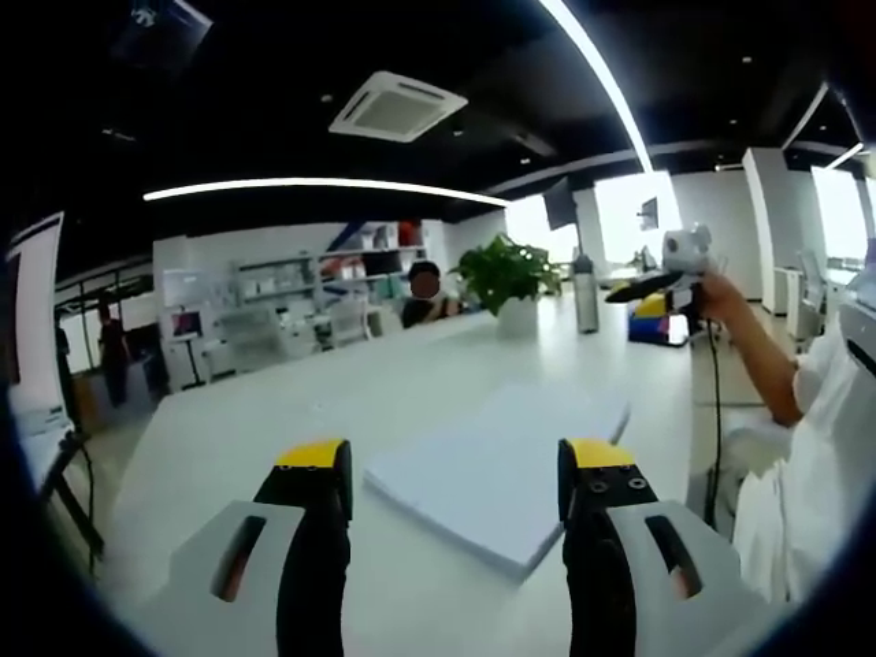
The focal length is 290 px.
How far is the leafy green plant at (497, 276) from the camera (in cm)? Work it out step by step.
Actual size ≈ 28.4 cm
Edge pixels: (468, 292), (545, 252)
Apparent size = √((545 − 468)² + (292 − 252)²) = 87 px
Distance from the camera = focal length × actual size / apparent size = 290 × 28.4 / 87 = 94.7 cm
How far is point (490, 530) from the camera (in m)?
0.20
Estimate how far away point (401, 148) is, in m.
3.46
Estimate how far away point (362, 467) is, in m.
0.33
